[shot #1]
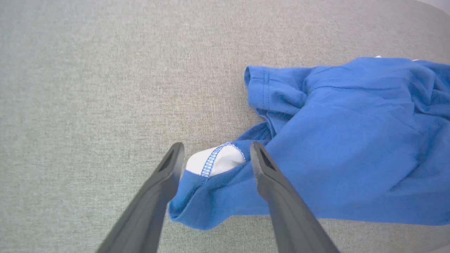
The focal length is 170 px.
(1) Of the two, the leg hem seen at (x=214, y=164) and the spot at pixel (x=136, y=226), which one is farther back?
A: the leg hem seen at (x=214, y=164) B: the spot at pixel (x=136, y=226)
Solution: A: the leg hem seen at (x=214, y=164)
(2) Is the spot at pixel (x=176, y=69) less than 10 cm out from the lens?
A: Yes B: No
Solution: B: No
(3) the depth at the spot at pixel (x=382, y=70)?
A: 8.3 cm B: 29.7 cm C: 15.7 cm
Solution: C: 15.7 cm
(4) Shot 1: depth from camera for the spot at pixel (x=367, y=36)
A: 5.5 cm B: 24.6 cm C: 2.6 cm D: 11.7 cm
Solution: B: 24.6 cm
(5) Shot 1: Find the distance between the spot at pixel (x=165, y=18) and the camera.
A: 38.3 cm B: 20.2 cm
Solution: B: 20.2 cm
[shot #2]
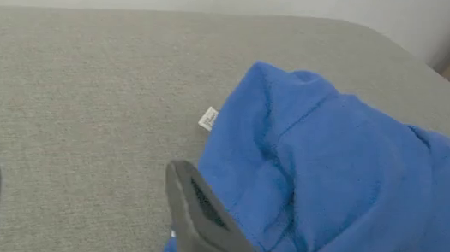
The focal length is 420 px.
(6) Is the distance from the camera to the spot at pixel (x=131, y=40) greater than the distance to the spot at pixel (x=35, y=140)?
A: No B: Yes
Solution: B: Yes
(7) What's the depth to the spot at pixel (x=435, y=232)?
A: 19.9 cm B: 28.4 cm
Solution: B: 28.4 cm
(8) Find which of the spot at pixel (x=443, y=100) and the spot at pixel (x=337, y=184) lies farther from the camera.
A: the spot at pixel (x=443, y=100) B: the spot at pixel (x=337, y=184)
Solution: A: the spot at pixel (x=443, y=100)
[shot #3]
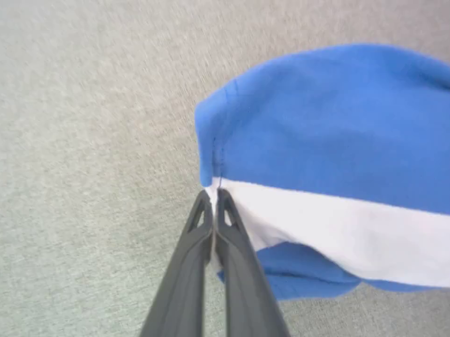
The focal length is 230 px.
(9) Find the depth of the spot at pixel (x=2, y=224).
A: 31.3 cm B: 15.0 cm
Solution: B: 15.0 cm
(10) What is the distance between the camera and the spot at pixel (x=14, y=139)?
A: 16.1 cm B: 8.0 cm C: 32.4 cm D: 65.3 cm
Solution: A: 16.1 cm
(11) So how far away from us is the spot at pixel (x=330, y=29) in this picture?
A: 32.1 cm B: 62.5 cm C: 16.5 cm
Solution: C: 16.5 cm
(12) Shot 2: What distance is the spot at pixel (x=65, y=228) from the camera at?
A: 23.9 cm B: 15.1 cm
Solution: A: 23.9 cm
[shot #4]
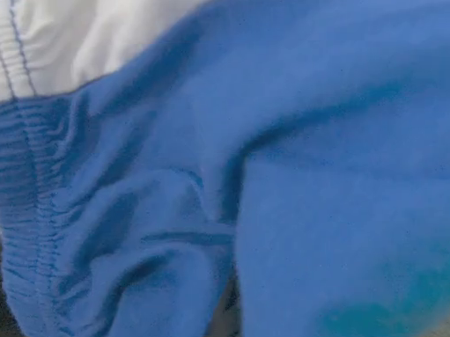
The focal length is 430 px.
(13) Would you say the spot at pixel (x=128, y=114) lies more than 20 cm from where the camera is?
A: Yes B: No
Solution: B: No
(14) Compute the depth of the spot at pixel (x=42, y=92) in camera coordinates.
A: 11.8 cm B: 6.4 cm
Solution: A: 11.8 cm
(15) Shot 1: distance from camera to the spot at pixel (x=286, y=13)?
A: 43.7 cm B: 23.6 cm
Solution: B: 23.6 cm
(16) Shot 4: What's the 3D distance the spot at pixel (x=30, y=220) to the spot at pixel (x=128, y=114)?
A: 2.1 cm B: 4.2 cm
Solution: B: 4.2 cm
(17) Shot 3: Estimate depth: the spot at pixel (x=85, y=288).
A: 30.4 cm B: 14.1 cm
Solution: B: 14.1 cm
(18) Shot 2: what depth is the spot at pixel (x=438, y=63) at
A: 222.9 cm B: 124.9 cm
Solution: B: 124.9 cm
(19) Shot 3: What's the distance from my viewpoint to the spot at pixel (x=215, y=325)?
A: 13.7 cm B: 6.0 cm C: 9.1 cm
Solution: A: 13.7 cm
